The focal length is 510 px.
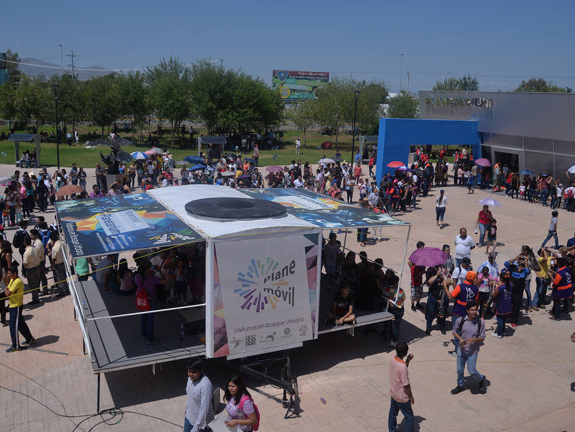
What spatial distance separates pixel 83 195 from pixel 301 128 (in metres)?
45.3

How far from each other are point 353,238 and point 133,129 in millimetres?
39229

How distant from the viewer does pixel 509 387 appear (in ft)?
29.3

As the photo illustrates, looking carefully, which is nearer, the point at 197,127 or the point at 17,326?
the point at 17,326

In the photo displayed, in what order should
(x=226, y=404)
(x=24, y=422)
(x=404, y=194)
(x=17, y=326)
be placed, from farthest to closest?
(x=404, y=194), (x=17, y=326), (x=24, y=422), (x=226, y=404)

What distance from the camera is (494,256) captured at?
1146cm

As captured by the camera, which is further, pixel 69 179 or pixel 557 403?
pixel 69 179

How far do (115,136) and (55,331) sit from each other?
24185 mm

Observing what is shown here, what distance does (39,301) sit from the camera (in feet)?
39.2

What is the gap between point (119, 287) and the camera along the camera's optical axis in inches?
417

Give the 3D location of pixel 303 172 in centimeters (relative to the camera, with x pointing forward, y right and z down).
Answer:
(3052, 92, -262)

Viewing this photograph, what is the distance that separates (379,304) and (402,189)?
42.8ft

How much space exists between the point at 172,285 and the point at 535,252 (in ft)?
41.0

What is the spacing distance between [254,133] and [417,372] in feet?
145

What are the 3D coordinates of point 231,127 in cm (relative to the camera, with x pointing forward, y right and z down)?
(4977, -553, -865)

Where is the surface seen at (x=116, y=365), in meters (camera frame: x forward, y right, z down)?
(7.67, -2.59, 2.25)

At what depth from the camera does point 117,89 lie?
4878 cm

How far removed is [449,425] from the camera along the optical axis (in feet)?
25.5

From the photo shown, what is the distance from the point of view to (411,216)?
2207 centimetres

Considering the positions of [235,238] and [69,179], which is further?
[69,179]

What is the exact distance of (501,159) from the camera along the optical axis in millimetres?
30771

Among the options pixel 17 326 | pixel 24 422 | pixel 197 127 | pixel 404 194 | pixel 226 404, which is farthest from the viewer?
pixel 197 127

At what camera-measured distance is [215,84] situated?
4625cm
